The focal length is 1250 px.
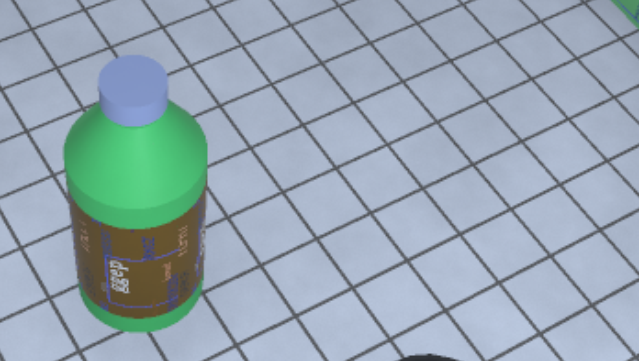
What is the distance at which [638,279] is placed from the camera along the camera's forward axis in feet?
2.27

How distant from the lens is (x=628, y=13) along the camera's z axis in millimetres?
808

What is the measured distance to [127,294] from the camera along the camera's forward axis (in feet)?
2.01

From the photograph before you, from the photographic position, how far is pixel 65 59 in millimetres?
748

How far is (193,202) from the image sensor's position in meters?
0.58

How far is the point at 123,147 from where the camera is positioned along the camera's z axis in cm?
54.3
